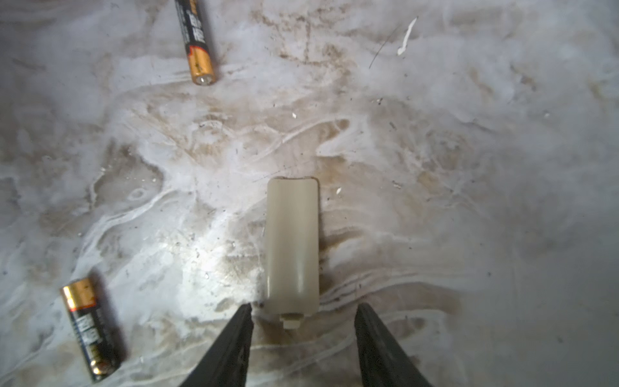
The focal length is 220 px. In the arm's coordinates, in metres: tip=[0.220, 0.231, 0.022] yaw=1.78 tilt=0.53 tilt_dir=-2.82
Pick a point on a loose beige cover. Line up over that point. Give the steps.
Loose beige cover: at (290, 241)
Spot straight below the gripper: (302, 310)
Error right in the picture ≈ -0.006 m
Error up in the picture ≈ 0.028 m
Picture right, in the arm's axes = (cos(yaw), sin(yaw)) = (cos(1.78), sin(1.78)) = (-0.208, 0.978)
Picture up, in the arm's axes = (-sin(yaw), cos(yaw)) = (-0.978, -0.208)
Move = error right × picture right + error up × picture up = -0.006 × (-0.208, 0.978) + 0.028 × (-0.978, -0.208) = (-0.026, -0.012) m
Target = tip + move = (0.220, 0.231) + (-0.026, -0.012) = (0.194, 0.219) m
Distance to move = √((-0.026)² + (-0.012)²) = 0.029 m
Lined up before moving (within 0.02 m)? 0.029 ≥ 0.02, so no
